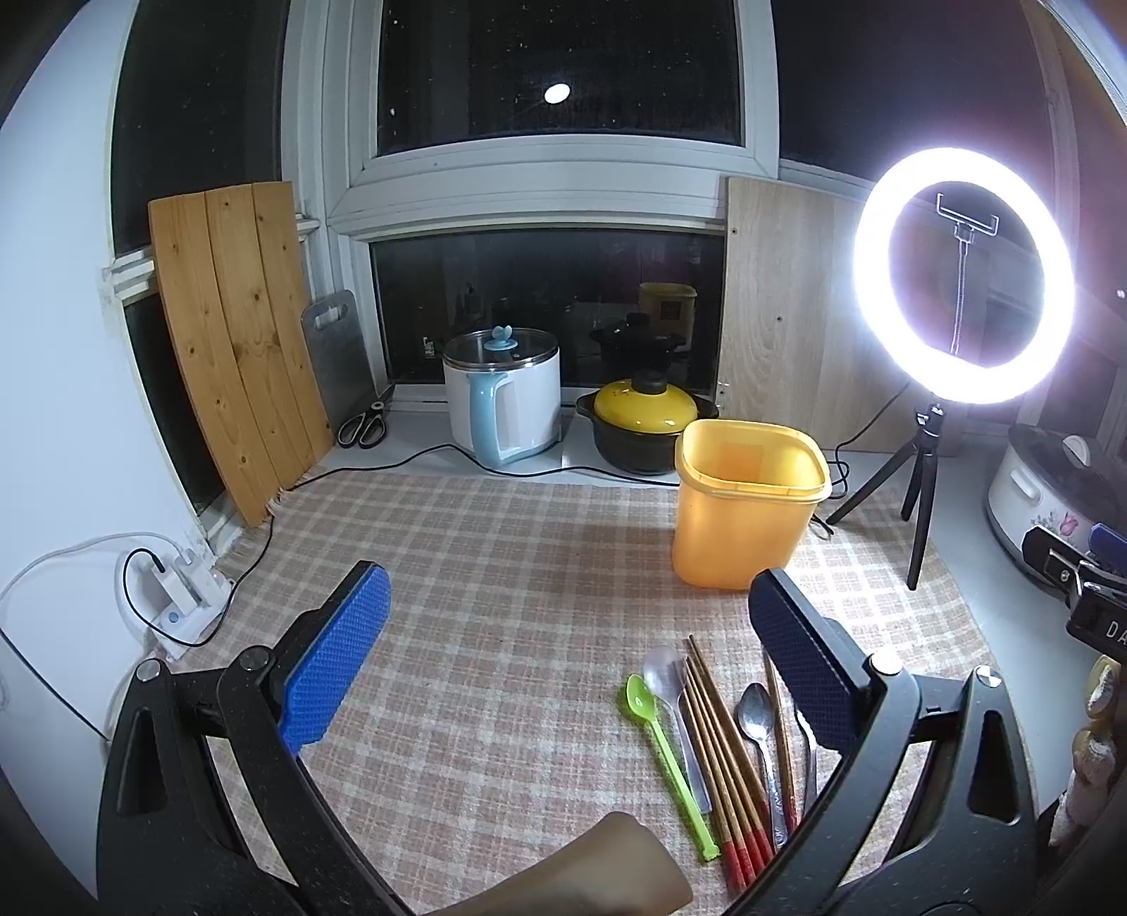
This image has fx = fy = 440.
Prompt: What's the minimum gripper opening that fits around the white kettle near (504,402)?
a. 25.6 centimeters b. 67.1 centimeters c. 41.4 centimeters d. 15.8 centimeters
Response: d

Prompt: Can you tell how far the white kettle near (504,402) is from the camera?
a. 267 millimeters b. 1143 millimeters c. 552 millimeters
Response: c

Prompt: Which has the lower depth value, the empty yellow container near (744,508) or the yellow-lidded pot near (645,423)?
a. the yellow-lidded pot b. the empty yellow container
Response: b

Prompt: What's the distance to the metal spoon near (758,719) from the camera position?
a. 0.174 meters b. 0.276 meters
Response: b

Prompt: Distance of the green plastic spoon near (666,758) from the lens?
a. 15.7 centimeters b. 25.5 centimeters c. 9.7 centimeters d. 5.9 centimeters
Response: b

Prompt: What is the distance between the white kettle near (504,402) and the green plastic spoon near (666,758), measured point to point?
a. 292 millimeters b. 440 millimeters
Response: b

